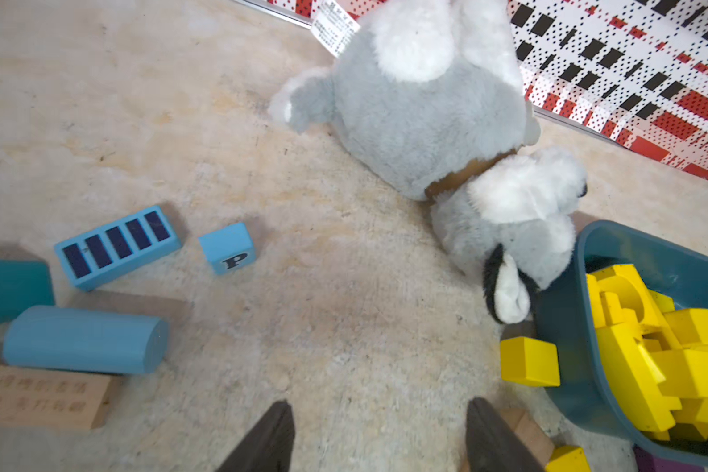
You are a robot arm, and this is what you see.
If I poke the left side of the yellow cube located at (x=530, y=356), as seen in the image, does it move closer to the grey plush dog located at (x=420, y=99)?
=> no
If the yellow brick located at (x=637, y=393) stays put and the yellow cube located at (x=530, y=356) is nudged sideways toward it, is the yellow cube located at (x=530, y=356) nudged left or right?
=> right
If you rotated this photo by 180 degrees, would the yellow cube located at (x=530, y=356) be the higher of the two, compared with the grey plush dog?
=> yes
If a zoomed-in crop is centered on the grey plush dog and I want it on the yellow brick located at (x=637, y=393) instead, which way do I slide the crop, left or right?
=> right
